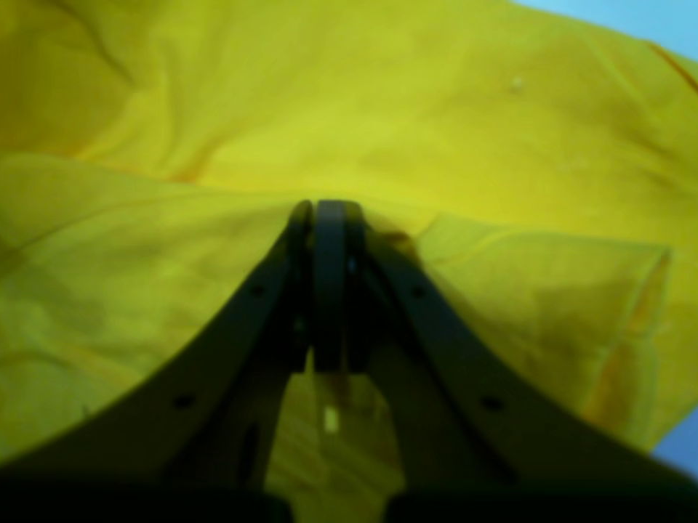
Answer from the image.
quick q: point x=440, y=404 farther from cam than point x=472, y=201? Answer yes or no.
=> no
Point x=153, y=426 and point x=444, y=325: which of them is farther from the lens?
=> point x=444, y=325
Give me the depth of point x=168, y=459.
=> 4.7 cm
depth from camera for point x=556, y=473
=> 4.8 cm
Can you tell how far point x=38, y=484 is from the camera?
=> 3.8 cm
If you measured straight from point x=472, y=201 to point x=38, y=484 with a ruler, what would you get?
=> 14.0 cm
What's the distance between point x=153, y=426 and point x=168, y=459?
=> 0.7 cm
Give me the direct distance from point x=440, y=404 to point x=444, y=325.
=> 1.5 cm
